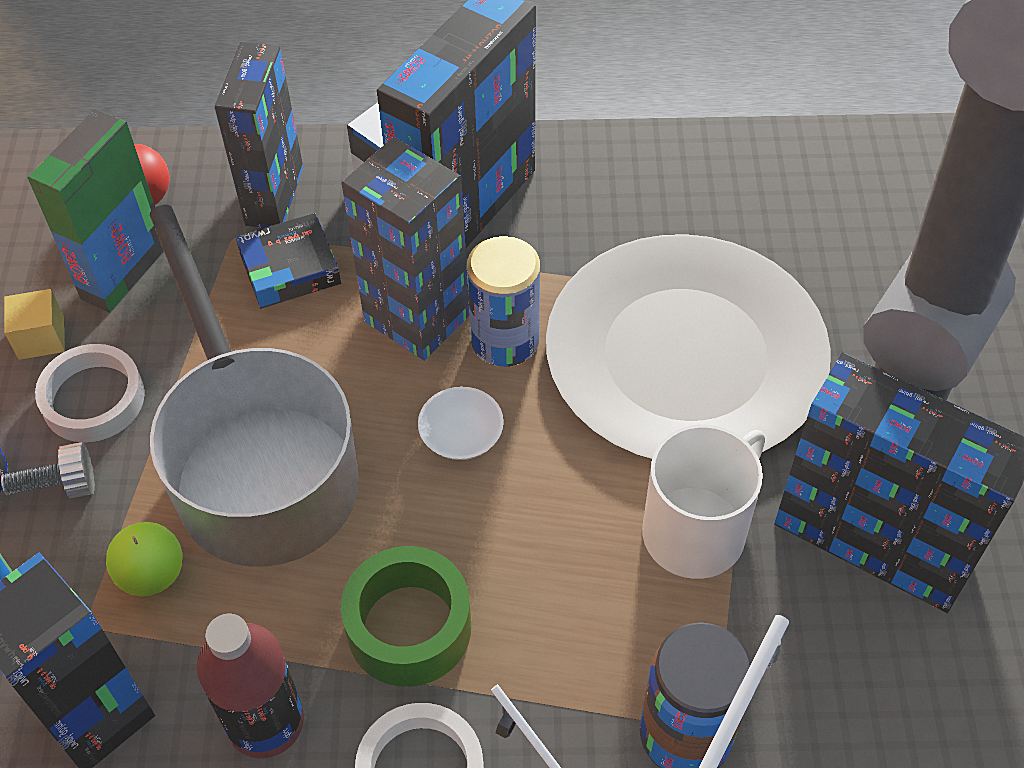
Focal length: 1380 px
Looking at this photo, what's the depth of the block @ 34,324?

approximately 1301 mm

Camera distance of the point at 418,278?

approximately 1226 mm

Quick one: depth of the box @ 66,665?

approximately 983 mm

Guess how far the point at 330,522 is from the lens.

approximately 1199 mm

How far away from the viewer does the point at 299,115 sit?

approximately 2517 mm

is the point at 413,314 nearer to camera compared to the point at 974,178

no

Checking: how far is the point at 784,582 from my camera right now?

approximately 1192 mm

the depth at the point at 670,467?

approximately 1198 mm

